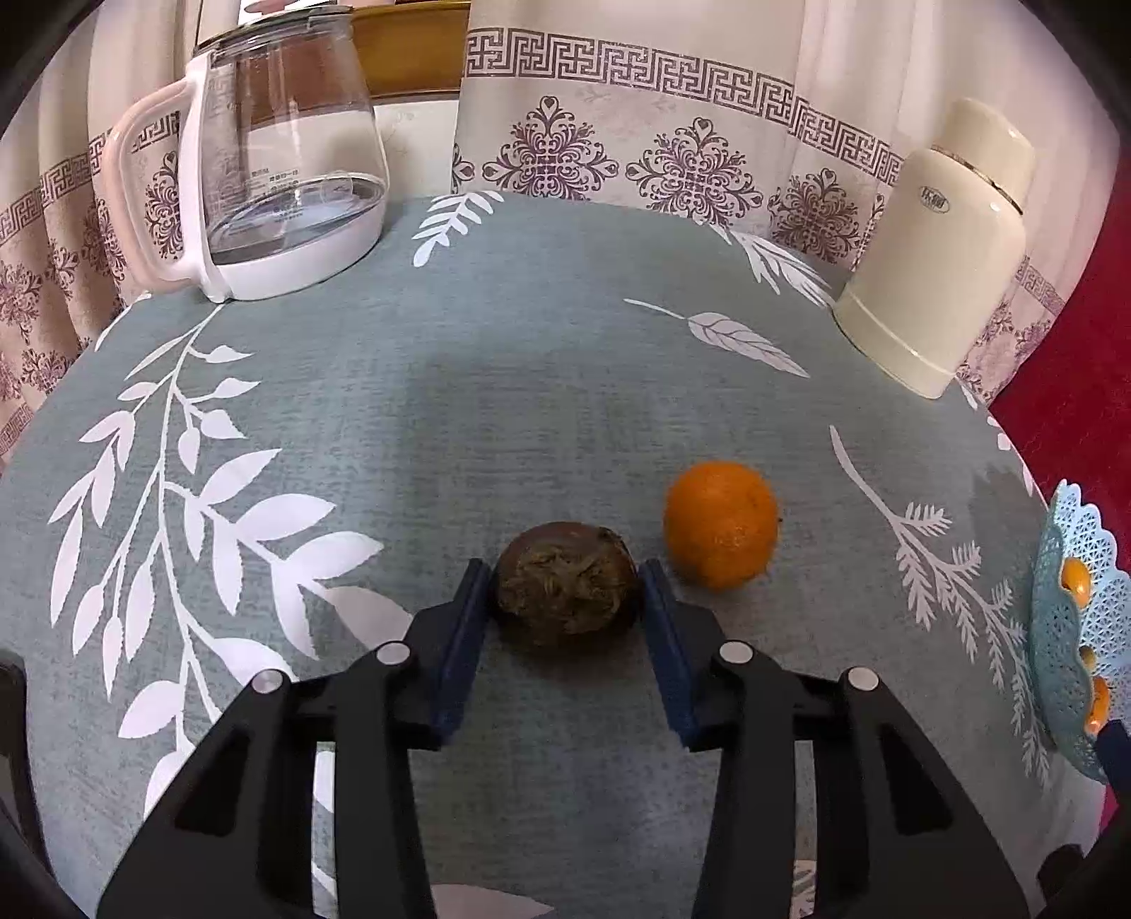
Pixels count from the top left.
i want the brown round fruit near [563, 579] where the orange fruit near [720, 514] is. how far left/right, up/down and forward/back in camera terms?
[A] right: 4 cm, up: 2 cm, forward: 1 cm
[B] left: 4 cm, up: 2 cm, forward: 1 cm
[A] right: 4 cm, up: 2 cm, forward: 1 cm
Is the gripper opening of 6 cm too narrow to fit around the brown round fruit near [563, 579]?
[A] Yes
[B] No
[B] No
